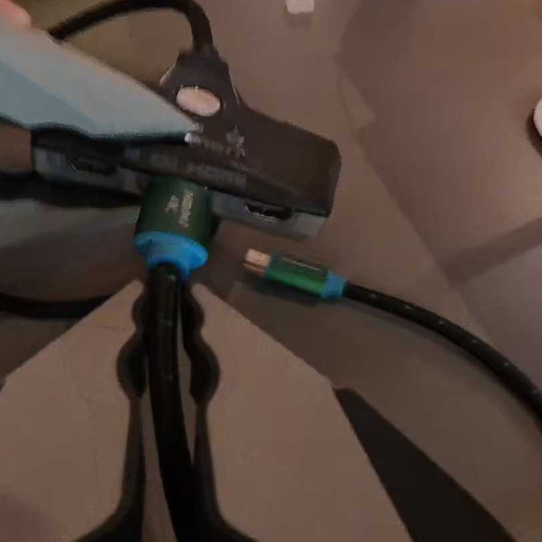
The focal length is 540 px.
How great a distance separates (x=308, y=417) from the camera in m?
0.090

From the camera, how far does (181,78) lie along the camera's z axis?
18.4cm

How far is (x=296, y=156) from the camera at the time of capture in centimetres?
17.2

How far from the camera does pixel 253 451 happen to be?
8.1cm

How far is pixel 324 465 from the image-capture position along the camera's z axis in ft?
0.263

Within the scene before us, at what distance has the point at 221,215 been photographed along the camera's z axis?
6.32 inches
